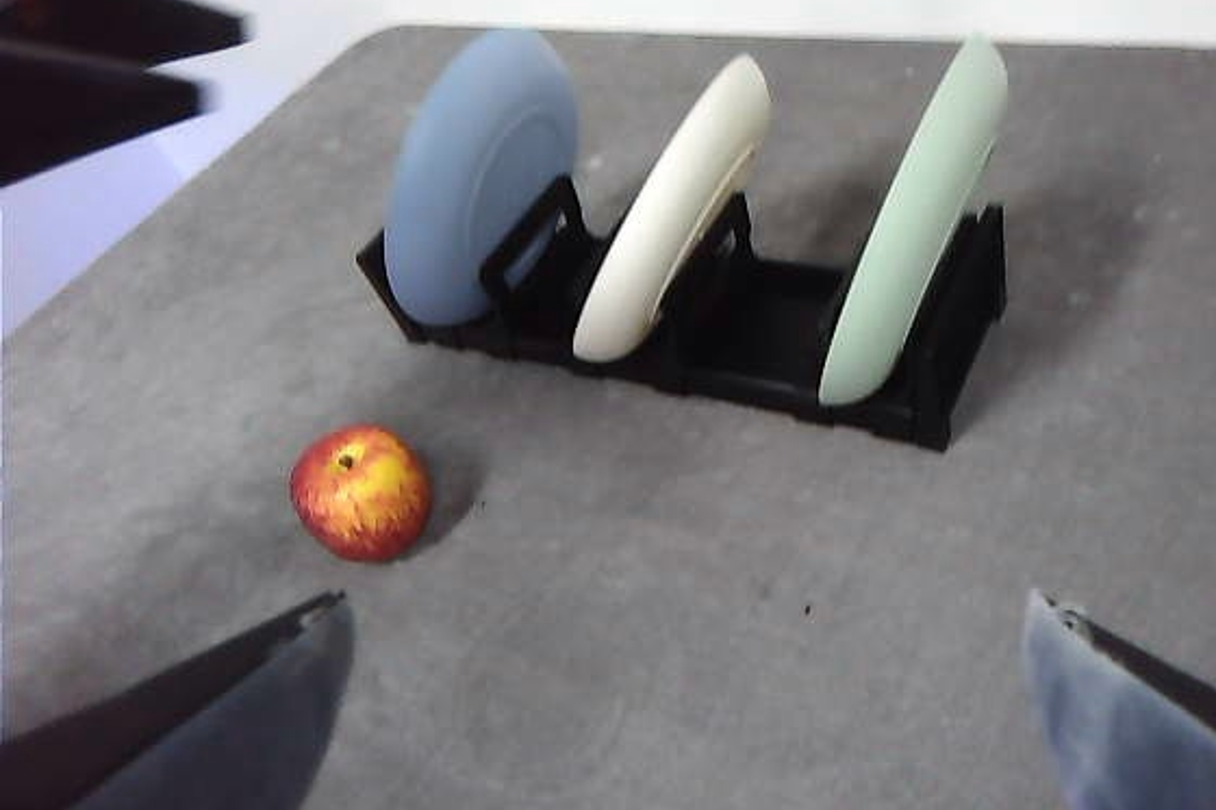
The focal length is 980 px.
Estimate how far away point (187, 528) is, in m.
0.633
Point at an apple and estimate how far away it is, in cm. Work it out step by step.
Pixel: (359, 485)
Edges: (312, 443), (412, 542)
Apparent size = √((412 − 312)² + (542 − 443)²) = 141 px
Actual size ≈ 8.0 cm
Depth = focal length × actual size ÷ apparent size = 980 × 8.0 ÷ 141 = 55.6 cm
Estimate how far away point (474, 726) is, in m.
0.487
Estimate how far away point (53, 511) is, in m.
0.677
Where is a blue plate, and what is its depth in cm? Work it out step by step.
Pixel: (494, 129)
Edges: (397, 301), (550, 48)
Apparent size = √((550 − 397)² + (301 − 48)²) = 296 px
Actual size ≈ 17.9 cm
Depth = focal length × actual size ÷ apparent size = 980 × 17.9 ÷ 296 = 59.3 cm
